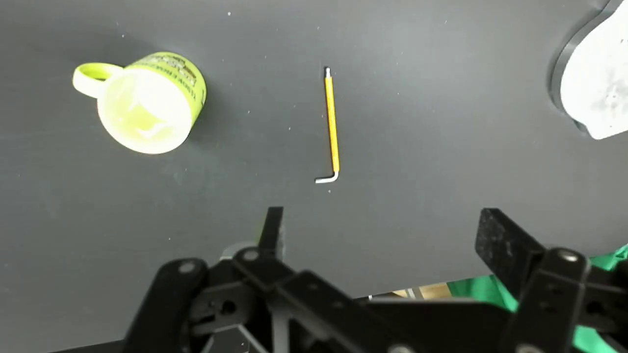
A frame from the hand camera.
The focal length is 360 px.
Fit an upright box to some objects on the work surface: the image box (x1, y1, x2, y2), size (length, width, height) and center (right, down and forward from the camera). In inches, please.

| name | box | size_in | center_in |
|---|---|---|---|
| yellow mug | [73, 52, 207, 154] | [4.3, 3.5, 3.8] | [-6.9, -3.3, 15.4] |

